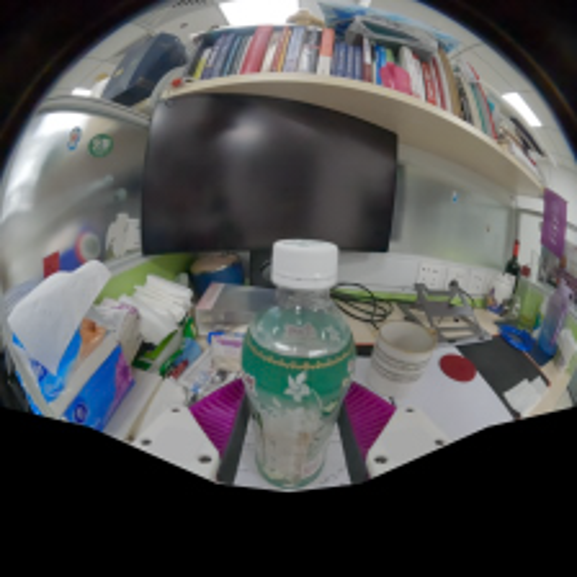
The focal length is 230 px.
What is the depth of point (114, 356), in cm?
18.2
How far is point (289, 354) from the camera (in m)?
0.10
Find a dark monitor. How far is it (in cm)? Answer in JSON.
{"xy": [222, 171], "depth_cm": 35.3}
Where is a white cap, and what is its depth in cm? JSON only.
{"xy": [310, 266], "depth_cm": 9.4}
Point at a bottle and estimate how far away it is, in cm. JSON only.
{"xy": [300, 354], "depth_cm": 9.4}
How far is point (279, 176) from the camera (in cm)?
38.7
